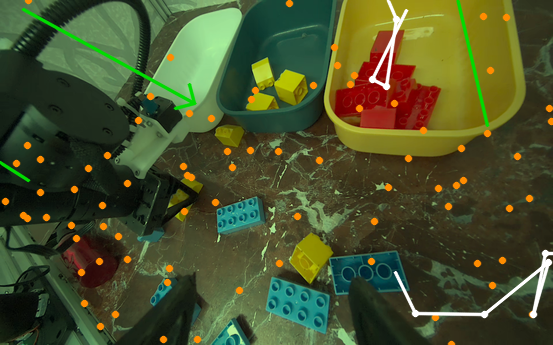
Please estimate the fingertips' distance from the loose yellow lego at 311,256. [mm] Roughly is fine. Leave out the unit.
124
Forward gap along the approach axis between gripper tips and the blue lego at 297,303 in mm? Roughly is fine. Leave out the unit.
61
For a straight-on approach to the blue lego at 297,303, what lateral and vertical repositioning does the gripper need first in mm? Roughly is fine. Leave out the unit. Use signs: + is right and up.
(+31, -116)
